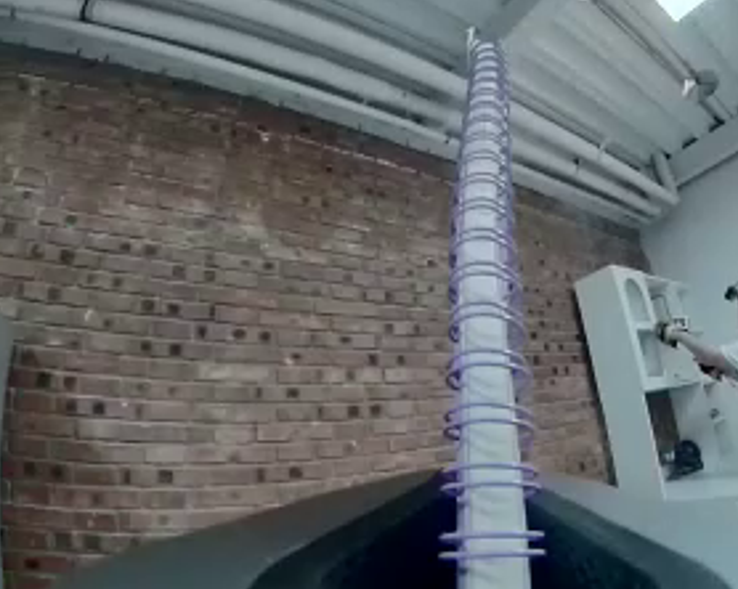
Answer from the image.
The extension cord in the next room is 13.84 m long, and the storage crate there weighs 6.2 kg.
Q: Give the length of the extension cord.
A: The extension cord is 13.84 m long.
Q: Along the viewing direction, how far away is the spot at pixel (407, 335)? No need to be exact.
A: ~1.5 m.
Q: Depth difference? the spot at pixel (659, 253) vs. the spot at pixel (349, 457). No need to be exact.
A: ~1.2 m.
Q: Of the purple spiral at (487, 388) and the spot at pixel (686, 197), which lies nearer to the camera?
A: The purple spiral at (487, 388).
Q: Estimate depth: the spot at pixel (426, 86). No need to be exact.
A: ~1.6 m.
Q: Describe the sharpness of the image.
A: Somewhat soft and blurry
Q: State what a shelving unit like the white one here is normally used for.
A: Storing and displaying items
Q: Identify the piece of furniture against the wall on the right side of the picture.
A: It is a white shelving unit with open compartments.
